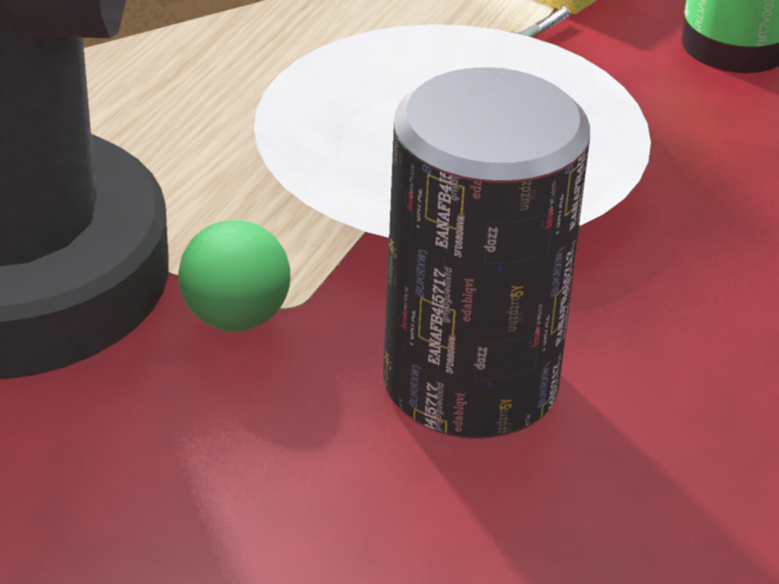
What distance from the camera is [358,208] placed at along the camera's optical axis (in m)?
0.737

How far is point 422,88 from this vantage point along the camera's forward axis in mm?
610

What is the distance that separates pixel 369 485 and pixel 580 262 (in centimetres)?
15.7

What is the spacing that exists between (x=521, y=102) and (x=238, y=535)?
17.6cm

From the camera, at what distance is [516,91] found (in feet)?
2.002

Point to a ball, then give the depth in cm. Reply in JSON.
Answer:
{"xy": [234, 275], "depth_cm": 66.5}

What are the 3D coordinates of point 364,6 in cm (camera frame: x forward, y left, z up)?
(89.0, 1.2, 14.2)

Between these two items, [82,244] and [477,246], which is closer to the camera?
[477,246]

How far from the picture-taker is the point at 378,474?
637mm

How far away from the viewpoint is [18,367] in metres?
0.661

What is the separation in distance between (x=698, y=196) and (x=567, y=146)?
0.205 meters

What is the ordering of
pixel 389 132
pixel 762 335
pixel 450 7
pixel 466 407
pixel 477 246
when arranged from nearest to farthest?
pixel 477 246 → pixel 466 407 → pixel 762 335 → pixel 389 132 → pixel 450 7

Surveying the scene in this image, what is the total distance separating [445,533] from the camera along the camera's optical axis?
2.021 feet

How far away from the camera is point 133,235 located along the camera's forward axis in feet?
2.236

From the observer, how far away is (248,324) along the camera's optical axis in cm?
67.7

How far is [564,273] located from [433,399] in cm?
6.7

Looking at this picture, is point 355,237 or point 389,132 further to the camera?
point 389,132

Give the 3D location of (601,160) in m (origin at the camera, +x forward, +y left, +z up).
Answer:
(0.772, -0.091, 0.057)
